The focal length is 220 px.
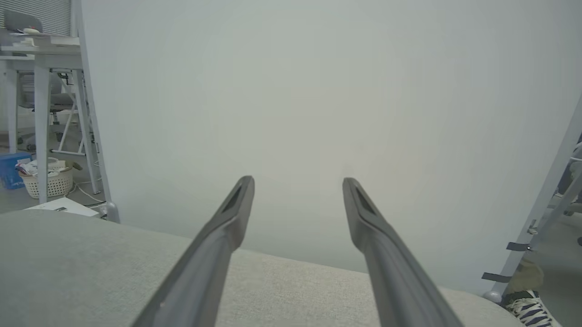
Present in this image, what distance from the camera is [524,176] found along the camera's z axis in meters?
0.44

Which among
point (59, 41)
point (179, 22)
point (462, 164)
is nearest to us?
point (462, 164)

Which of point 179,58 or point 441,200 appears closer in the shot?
point 441,200

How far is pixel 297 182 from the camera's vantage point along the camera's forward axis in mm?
573

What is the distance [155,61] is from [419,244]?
2.689 feet

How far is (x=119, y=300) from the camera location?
29.8cm

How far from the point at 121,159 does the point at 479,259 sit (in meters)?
1.05

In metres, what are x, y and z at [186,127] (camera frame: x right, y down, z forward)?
(-0.284, -0.095, 0.615)

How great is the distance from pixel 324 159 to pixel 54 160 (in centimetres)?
187.6

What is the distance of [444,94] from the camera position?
1.446 feet

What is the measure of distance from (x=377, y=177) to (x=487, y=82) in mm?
278

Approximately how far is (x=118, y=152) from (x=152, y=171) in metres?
0.14

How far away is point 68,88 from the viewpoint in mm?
2123

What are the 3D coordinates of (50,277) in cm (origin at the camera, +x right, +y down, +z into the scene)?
(-36.2, 17.6, 31.9)

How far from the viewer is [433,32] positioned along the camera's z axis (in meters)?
0.42

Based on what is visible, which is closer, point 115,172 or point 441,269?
point 441,269

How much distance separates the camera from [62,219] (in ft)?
1.58

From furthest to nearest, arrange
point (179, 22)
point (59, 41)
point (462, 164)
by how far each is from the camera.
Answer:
point (59, 41)
point (179, 22)
point (462, 164)

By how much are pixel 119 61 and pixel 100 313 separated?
63.0 cm

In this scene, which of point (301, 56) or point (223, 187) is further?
point (223, 187)

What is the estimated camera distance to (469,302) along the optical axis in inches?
14.48

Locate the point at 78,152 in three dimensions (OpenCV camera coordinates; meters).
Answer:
(-1.968, -0.089, 2.027)

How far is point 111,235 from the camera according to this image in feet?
1.45
